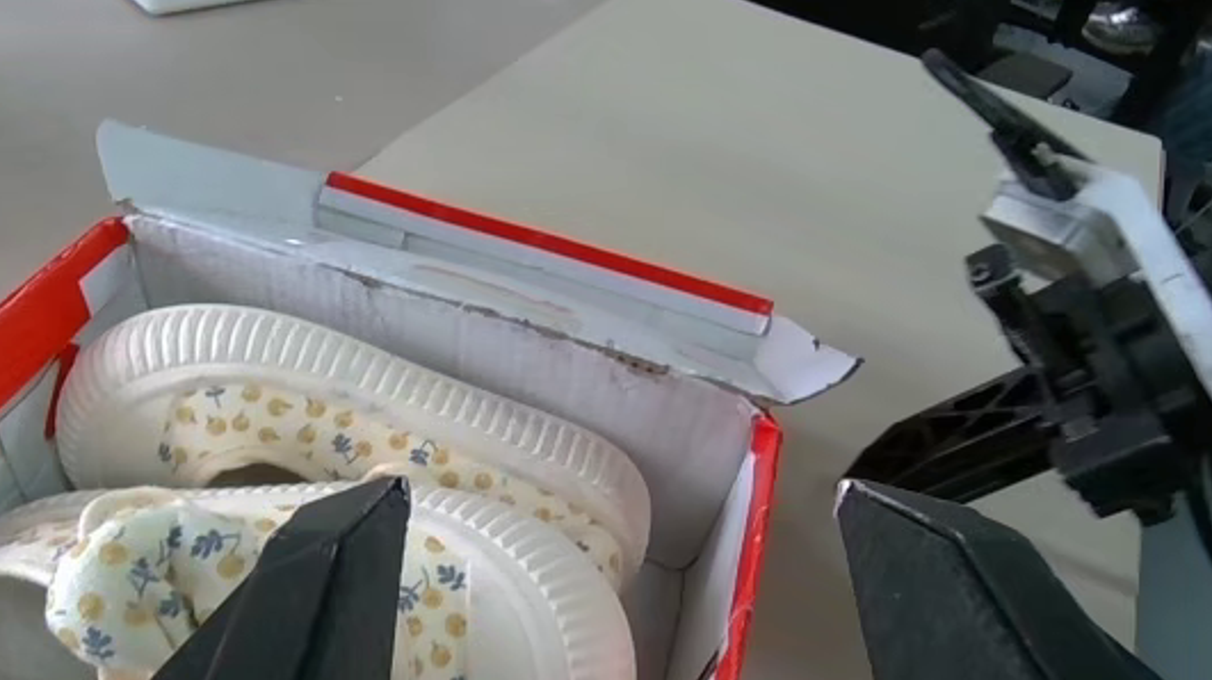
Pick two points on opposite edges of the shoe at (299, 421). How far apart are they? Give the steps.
Physical span ~ 13.5 cm
Edges: (67, 378), (643, 486)
Apparent span = sqrt((643 - 67)**2 + (486 - 378)**2) = 586 px
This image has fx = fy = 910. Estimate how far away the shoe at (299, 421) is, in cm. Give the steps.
Depth = focal length * physical span / apparent span = 910 * 13.5 / 586 = 21.0 cm
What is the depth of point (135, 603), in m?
0.15
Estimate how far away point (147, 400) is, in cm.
19.7
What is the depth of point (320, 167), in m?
0.38
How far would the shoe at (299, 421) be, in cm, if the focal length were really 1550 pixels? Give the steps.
Depth = focal length * physical span / apparent span = 1550 * 13.5 / 586 = 35.7 cm
